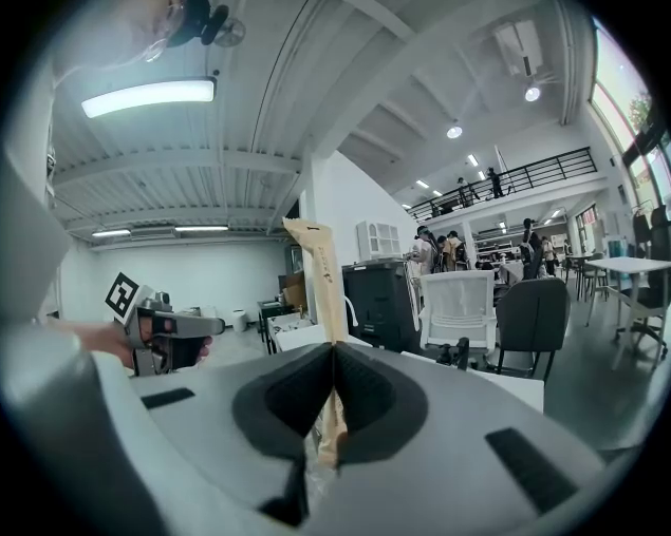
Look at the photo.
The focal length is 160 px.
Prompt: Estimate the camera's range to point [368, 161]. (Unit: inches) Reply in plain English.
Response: The z-distance from the camera to point [368, 161] is 195.1in.

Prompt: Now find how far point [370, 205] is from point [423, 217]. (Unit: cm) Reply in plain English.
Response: The actual distance between point [423, 217] and point [370, 205] is close to 400.1cm.

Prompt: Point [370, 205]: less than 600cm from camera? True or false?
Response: True

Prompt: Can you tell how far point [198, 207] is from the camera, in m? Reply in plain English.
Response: The distance between the lens and point [198, 207] is 2.577m.

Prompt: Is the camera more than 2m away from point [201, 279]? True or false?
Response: True

